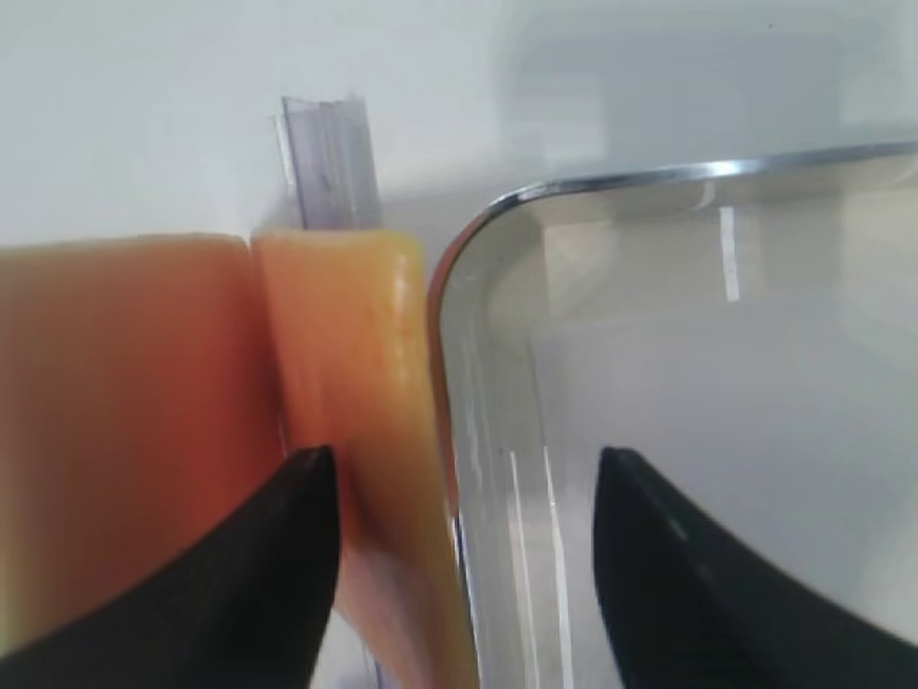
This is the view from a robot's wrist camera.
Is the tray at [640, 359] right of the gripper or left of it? Right!
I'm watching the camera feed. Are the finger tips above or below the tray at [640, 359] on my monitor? Below.
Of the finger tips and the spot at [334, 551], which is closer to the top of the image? The finger tips.
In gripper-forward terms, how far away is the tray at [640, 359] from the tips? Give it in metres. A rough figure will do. 0.05 metres.
